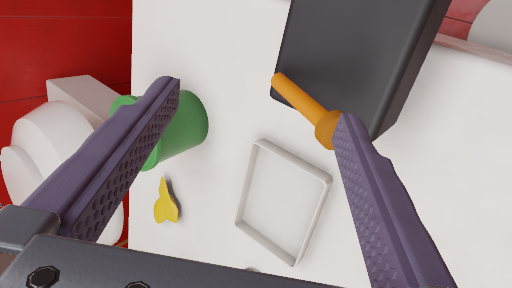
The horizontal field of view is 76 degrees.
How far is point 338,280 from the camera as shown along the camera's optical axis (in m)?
0.46

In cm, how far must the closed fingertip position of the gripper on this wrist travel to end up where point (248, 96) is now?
30.3

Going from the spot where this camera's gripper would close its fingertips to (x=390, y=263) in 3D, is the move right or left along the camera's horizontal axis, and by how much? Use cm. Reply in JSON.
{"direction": "right", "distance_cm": 3.6}

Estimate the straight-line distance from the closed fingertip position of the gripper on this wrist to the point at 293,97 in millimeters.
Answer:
113

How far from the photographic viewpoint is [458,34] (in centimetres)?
101.5

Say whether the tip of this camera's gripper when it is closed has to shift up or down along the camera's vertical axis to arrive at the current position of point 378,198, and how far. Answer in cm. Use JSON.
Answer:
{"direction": "down", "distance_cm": 3.5}

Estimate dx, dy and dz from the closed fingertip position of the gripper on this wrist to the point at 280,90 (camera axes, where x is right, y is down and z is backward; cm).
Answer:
(2.1, -3.1, -12.7)

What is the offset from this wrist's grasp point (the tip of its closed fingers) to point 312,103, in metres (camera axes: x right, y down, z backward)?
(0.043, -0.015, -0.090)

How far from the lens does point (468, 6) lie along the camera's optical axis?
981 mm

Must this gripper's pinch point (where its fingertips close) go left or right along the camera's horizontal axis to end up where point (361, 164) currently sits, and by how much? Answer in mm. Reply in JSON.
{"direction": "right", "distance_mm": 39}

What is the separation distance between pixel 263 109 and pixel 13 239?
0.40 meters

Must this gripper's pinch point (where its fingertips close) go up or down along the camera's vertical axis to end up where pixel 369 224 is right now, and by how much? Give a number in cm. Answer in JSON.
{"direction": "down", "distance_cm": 4.3}

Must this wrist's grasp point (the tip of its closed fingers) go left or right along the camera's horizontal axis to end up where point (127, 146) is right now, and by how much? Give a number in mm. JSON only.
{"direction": "left", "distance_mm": 43}

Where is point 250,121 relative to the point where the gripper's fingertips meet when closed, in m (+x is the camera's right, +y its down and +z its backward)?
(-0.009, -0.016, -0.310)

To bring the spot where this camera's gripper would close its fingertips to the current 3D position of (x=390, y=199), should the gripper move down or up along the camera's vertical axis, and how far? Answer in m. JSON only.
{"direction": "down", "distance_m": 0.035}

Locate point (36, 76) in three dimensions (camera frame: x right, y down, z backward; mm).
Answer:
(-838, -258, -1252)

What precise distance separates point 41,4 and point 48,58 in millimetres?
196

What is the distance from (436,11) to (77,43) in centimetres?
139.6

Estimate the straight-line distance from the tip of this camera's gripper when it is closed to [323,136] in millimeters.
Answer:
78

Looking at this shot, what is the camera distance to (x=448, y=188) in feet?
1.11
